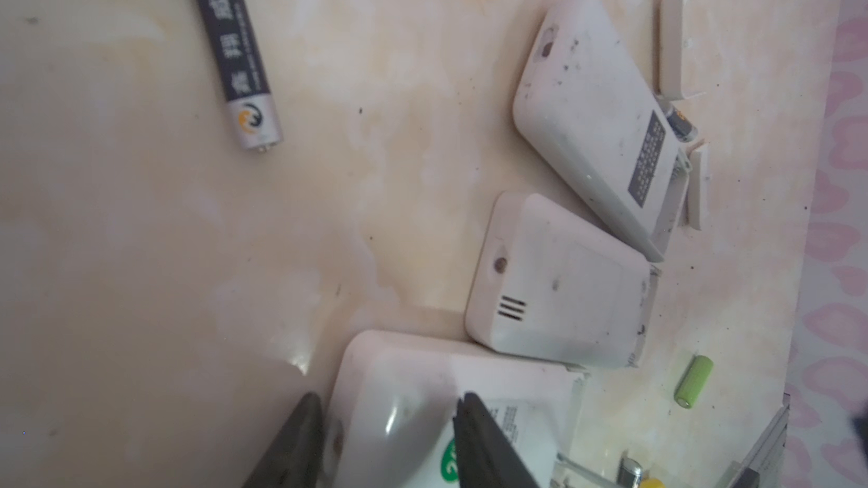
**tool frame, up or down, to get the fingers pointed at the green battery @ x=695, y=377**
down

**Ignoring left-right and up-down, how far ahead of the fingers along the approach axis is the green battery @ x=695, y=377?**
11.5cm

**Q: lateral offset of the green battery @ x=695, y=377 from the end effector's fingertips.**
22.8cm right

